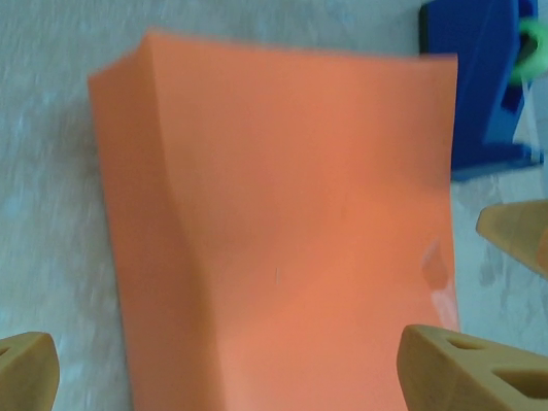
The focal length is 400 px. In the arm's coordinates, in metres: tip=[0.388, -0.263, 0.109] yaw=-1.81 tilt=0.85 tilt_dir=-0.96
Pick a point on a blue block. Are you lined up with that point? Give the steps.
Blue block: pixel (487, 68)
Going straight down, the gripper lands at: (93, 307)
Offset right in the picture: about 0.267 m
Offset up in the picture: about 0.161 m
Picture right, in the arm's axes = (cos(yaw), sin(yaw)) = (cos(-1.81), sin(-1.81)) = (-0.237, -0.972)
Picture up, in the arm's axes = (-sin(yaw), cos(yaw)) = (0.972, -0.237)
Move = offset right * picture right + offset up * picture up = 0.267 * (-0.237, -0.972) + 0.161 * (0.972, -0.237) = (0.093, -0.298) m
New position = tip + move = (0.388, -0.263) + (0.093, -0.298) = (0.481, -0.561) m
Length of the move = sqrt(0.093^2 + (-0.298)^2) = 0.312 m
Lined up (within 0.02 m)? 0.312 >= 0.02, so no
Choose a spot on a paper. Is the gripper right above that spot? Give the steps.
Paper: pixel (286, 243)
Going straight down, the gripper lands at: (93, 307)
Offset right in the picture: about 0.038 m
Offset up in the picture: about 0.025 m
Picture right, in the arm's axes = (cos(yaw), sin(yaw)) = (cos(-1.81), sin(-1.81)) = (-0.237, -0.972)
Picture up, in the arm's axes = (-sin(yaw), cos(yaw)) = (0.972, -0.237)
Move = offset right * picture right + offset up * picture up = 0.038 * (-0.237, -0.972) + 0.025 * (0.972, -0.237) = (0.015, -0.043) m
New position = tip + move = (0.388, -0.263) + (0.015, -0.043) = (0.403, -0.306) m
Length of the move = sqrt(0.015^2 + (-0.043)^2) = 0.046 m
Lined up (within 0.02 m)? 0.046 >= 0.02, so no
